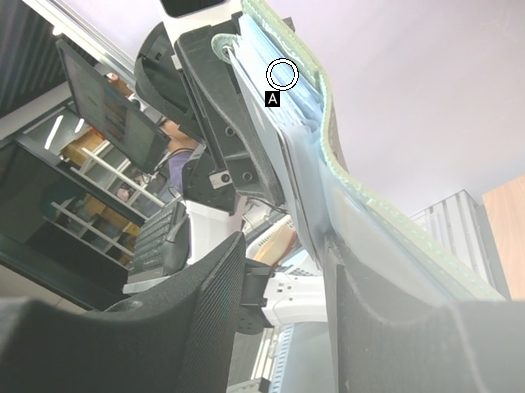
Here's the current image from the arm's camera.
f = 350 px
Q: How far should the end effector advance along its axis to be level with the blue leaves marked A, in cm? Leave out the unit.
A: 2.4
